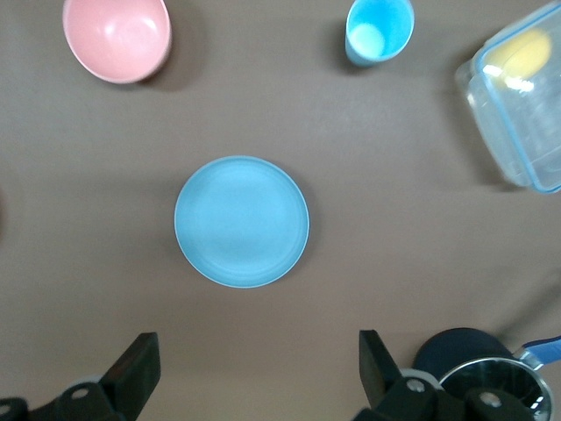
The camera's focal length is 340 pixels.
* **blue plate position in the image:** (241,221)
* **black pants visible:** 0
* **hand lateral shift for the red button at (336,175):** no red button visible
